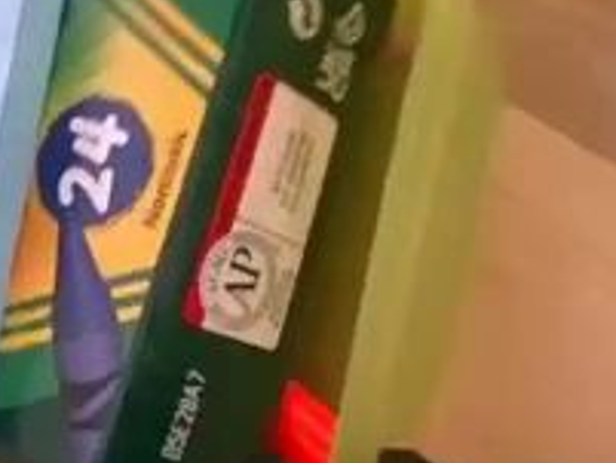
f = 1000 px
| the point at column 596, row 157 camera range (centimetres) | 13.2 |
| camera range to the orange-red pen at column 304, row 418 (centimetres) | 13.0 |
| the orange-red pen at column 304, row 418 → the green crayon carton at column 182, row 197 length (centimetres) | 3.5 |
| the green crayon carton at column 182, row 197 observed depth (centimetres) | 11.6 |
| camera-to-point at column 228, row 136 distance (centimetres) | 11.7 |
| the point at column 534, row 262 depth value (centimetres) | 13.2 |
